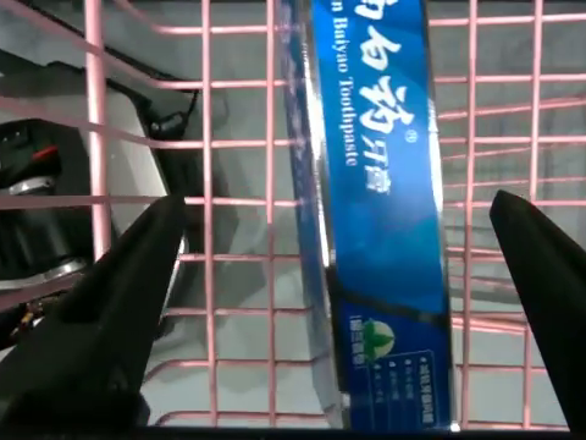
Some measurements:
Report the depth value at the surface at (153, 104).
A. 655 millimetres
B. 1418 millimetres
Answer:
A. 655 millimetres
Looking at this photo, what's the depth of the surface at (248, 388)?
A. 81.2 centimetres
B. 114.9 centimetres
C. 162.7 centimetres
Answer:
A. 81.2 centimetres
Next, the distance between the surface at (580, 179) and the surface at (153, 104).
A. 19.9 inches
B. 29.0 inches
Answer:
B. 29.0 inches
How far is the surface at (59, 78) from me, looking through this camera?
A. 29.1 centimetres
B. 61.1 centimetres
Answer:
B. 61.1 centimetres
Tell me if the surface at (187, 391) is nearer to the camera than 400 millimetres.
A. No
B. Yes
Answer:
A. No
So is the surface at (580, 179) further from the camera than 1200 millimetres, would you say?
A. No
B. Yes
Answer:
A. No
